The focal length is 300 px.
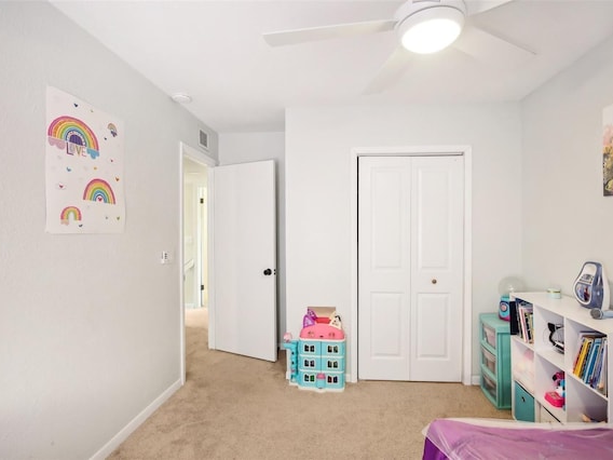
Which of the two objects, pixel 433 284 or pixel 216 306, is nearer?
pixel 433 284

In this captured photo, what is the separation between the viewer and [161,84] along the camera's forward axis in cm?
231

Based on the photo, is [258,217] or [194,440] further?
[258,217]

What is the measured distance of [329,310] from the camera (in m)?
2.75

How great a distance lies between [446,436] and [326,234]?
175 centimetres

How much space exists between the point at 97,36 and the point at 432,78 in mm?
2124

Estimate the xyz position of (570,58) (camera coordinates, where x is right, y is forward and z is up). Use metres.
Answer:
(1.71, 1.89, 1.11)

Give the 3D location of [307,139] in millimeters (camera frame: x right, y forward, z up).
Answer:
(9, 2709, 806)

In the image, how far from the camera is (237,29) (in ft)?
5.42

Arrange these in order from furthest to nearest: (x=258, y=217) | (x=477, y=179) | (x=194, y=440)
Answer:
(x=258, y=217) → (x=477, y=179) → (x=194, y=440)

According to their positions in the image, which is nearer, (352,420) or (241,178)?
(352,420)

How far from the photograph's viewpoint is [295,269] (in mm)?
2737

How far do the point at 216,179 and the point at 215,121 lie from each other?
62cm

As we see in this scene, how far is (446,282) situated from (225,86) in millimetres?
2437

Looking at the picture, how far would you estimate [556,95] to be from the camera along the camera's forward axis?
210 centimetres

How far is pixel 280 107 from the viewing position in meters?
2.73

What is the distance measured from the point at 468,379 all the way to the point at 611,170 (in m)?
1.89

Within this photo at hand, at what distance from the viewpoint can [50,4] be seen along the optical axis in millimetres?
1517

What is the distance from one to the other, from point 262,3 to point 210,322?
3.06 meters

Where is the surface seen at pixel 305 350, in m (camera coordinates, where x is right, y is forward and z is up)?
(0.00, 2.58, -1.03)

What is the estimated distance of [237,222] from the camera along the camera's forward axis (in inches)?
130

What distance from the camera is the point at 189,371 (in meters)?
2.94

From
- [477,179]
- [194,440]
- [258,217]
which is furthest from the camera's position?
[258,217]
